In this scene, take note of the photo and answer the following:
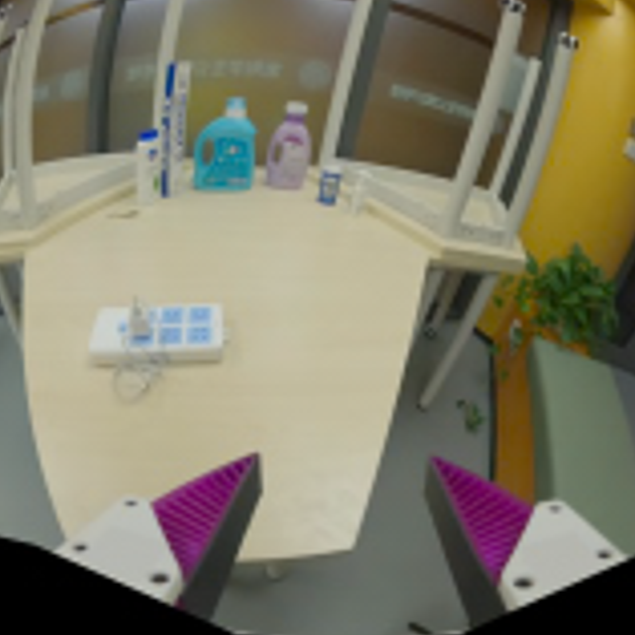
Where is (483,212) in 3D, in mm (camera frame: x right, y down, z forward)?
(627, -410, 1211)

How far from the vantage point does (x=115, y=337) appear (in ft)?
1.437

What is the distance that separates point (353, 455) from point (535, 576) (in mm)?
360

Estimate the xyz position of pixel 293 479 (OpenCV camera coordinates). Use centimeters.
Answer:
(-3.0, 17.8, 36.4)

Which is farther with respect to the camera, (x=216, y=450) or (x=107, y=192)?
(x=107, y=192)

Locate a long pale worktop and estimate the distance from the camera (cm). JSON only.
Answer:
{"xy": [301, 361], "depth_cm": 50.7}

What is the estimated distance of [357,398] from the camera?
0.469 meters

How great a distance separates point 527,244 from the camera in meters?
1.520

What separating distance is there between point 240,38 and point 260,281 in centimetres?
99.1

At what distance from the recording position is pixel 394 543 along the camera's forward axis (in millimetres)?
1002

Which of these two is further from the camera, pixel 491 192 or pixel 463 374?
pixel 463 374

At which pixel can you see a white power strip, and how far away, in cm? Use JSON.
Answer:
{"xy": [155, 337], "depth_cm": 45.2}

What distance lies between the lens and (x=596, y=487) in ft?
2.192

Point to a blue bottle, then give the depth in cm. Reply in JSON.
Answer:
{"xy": [224, 155], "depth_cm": 89.8}

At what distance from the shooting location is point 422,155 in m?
1.366

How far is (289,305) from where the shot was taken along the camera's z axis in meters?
0.604

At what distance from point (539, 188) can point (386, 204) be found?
0.965 metres

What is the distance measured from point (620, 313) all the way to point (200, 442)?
257.1cm

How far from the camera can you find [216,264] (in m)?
0.667

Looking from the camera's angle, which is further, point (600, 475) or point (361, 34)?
point (361, 34)
